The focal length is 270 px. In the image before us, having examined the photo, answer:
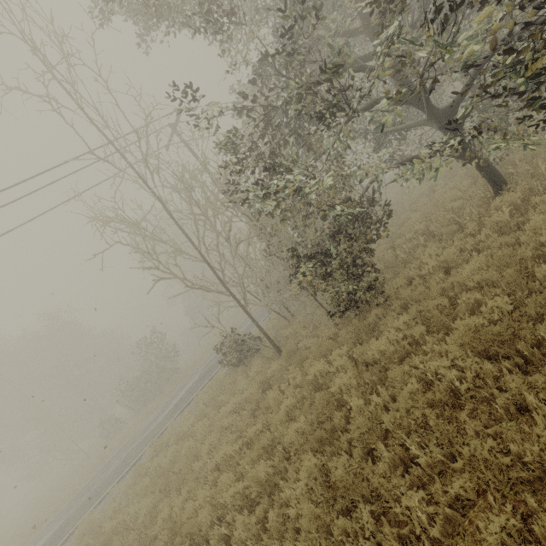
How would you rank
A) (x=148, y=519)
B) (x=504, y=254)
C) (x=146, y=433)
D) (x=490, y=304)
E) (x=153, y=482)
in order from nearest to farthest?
(x=490, y=304), (x=504, y=254), (x=148, y=519), (x=153, y=482), (x=146, y=433)

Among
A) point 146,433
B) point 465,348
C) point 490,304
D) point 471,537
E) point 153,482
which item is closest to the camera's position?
point 471,537

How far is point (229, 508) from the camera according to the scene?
5.85 meters

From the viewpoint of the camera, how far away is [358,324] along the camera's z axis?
7742 mm

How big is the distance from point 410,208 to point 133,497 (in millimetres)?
18302

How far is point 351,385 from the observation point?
6125mm

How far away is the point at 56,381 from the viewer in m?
27.9

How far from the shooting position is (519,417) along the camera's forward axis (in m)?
3.52

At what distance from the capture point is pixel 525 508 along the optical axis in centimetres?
290

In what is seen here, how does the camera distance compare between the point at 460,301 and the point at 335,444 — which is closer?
the point at 335,444

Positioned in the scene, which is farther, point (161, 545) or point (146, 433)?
point (146, 433)

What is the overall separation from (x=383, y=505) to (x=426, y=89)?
8718 mm

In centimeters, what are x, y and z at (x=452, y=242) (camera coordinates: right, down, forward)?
(563, -95, 855)

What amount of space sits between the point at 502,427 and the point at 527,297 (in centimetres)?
272

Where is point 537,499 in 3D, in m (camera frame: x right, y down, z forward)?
(2.79, 2.40, 2.89)

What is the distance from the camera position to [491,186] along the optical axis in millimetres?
8336

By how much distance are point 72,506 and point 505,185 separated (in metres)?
24.9

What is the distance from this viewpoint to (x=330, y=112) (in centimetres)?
600

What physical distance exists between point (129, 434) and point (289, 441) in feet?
72.7

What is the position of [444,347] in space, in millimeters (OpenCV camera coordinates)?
(3177, 1386, 5070)

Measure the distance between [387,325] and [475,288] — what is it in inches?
82.8

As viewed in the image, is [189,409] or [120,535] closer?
[120,535]

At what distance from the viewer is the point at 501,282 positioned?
200 inches
